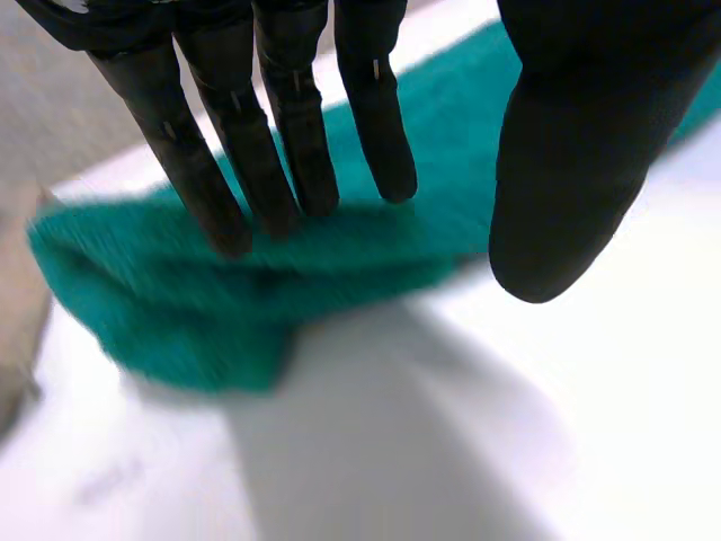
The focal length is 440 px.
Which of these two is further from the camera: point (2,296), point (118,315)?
point (2,296)
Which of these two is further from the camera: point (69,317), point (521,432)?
point (69,317)
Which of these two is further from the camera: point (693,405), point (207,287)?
point (207,287)
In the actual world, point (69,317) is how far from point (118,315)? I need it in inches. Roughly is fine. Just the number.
6
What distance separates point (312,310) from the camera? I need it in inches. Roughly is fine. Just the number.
8
